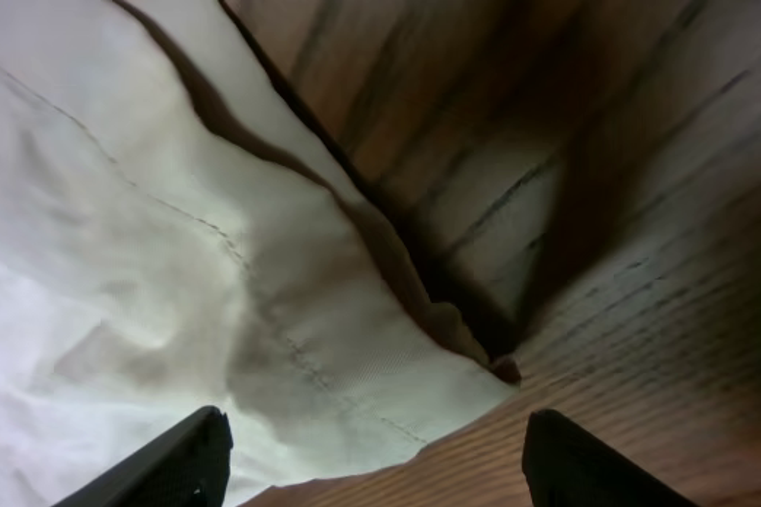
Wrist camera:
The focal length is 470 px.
**Question:** Question for the scene: gripper goes 1 cm ahead in its facing direction — is the fabric seen at (152, 284) still beyond it? Format: JSON
**Answer:** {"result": true}

**Question:** You're trying to reach the fabric seen at (152, 284). Move left or right? Format: JSON
**Answer:** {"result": "left"}

